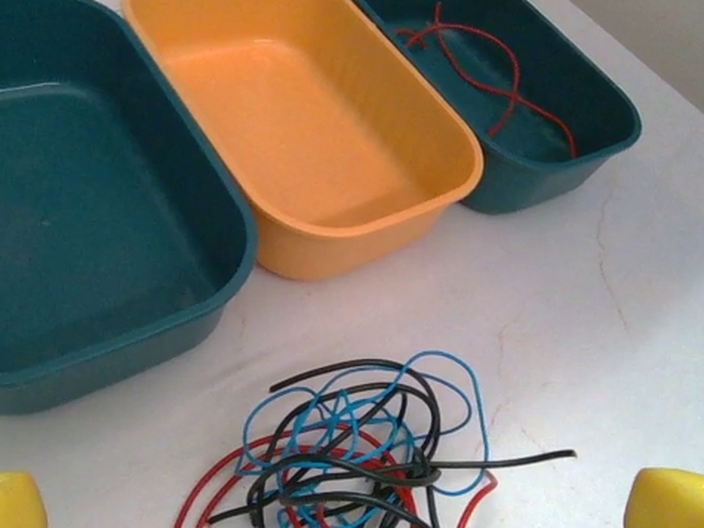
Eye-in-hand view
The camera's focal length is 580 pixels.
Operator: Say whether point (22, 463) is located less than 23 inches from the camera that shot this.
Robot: yes
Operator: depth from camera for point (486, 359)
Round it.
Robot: about 14 inches
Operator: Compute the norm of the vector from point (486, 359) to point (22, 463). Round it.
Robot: about 10 inches
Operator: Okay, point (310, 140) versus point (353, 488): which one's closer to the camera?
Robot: point (353, 488)
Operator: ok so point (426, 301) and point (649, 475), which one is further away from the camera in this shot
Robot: point (426, 301)
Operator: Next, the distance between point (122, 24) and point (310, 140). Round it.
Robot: about 6 inches
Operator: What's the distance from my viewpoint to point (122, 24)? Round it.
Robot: about 14 inches
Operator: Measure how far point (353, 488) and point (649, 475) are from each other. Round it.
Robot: about 9 inches
